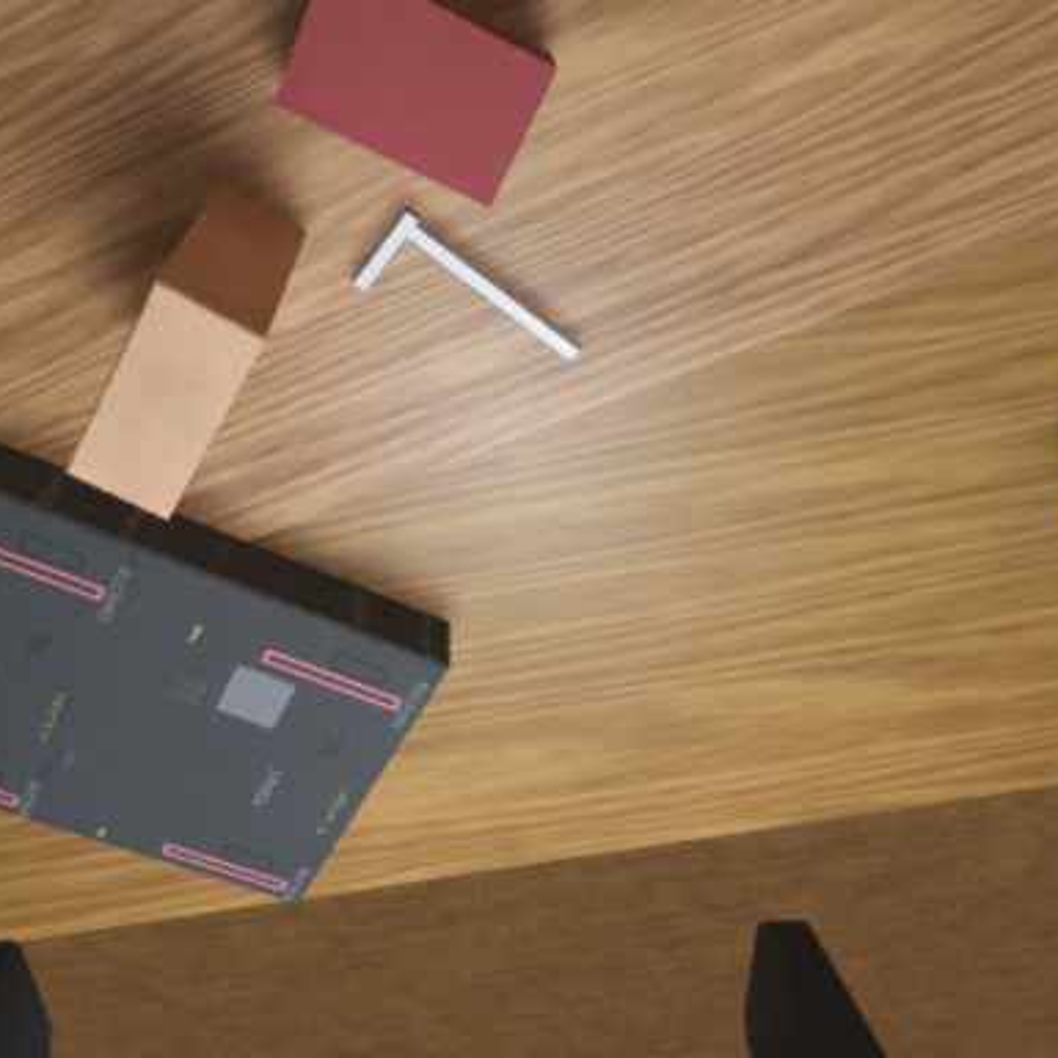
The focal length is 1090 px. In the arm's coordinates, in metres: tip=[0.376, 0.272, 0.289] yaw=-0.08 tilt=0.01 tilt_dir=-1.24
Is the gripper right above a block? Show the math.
Block: at (420, 86)
Going straight down, the gripper lands at: (438, 179)
Offset right in the picture ≈ -0.003 m
Offset up in the picture ≈ 0.033 m
Picture right, in the arm's axes = (cos(yaw), sin(yaw)) = (cos(-0.08), sin(-0.08)) = (0.997, -0.080)
Picture up, in the arm's axes = (-sin(yaw), cos(yaw)) = (0.080, 0.997)
Move = offset right × picture right + offset up × picture up = -0.003 × (0.997, -0.080) + 0.033 × (0.080, 0.997) = (0.000, 0.033) m
Goal = tip + move = (0.376, 0.272) + (0.000, 0.033) = (0.376, 0.305) m
Distance to move = √(0.000² + 0.033²) = 0.033 m
Lined up (within 0.02 m)? 0.033 ≥ 0.02, so no
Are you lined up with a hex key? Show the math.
Hex key: at (464, 271)
Going straight down, the gripper lands at: (438, 179)
Offset right in the picture ≈ 0.007 m
Offset up in the picture ≈ -0.028 m
Picture right, in the arm's axes = (cos(yaw), sin(yaw)) = (cos(-0.08), sin(-0.08)) = (0.997, -0.080)
Picture up, in the arm's axes = (-sin(yaw), cos(yaw)) = (0.080, 0.997)
Move = offset right × picture right + offset up × picture up = 0.007 × (0.997, -0.080) + (-0.028) × (0.080, 0.997) = (0.005, -0.028) m
Goal = tip + move = (0.376, 0.272) + (0.005, -0.028) = (0.381, 0.244) m
Distance to move = √(0.005² + (-0.028)²) = 0.028 m
Lined up (within 0.02 m)? 0.028 ≥ 0.02, so no
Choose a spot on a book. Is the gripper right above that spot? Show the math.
Book: at (95, 659)
Going straight down, the gripper lands at: (438, 179)
Offset right in the picture ≈ -0.135 m
Offset up in the picture ≈ -0.165 m
Picture right, in the arm's axes = (cos(yaw), sin(yaw)) = (cos(-0.08), sin(-0.08)) = (0.997, -0.080)
Picture up, in the arm's axes = (-sin(yaw), cos(yaw)) = (0.080, 0.997)
Move = offset right × picture right + offset up × picture up = -0.135 × (0.997, -0.080) + (-0.165) × (0.080, 0.997) = (-0.148, -0.154) m
Goal = tip + move = (0.376, 0.272) + (-0.148, -0.154) = (0.228, 0.118) m
Distance to move = √((-0.148)² + (-0.154)²) = 0.214 m
Lined up (within 0.02 m)? 0.214 ≥ 0.02, so no
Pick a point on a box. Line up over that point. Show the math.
Box: at (188, 351)
Going straight down, the gripper lands at: (438, 179)
Offset right in the picture ≈ -0.062 m
Offset up in the picture ≈ -0.017 m
Picture right, in the arm's axes = (cos(yaw), sin(yaw)) = (cos(-0.08), sin(-0.08)) = (0.997, -0.080)
Picture up, in the arm's axes = (-sin(yaw), cos(yaw)) = (0.080, 0.997)
Move = offset right × picture right + offset up × picture up = -0.062 × (0.997, -0.080) + (-0.017) × (0.080, 0.997) = (-0.063, -0.012) m
Goal = tip + move = (0.376, 0.272) + (-0.063, -0.012) = (0.313, 0.260) m
Distance to move = √((-0.063)² + (-0.012)²) = 0.064 m
Lined up already (within 0.02 m)? 0.064 ≥ 0.02, so no
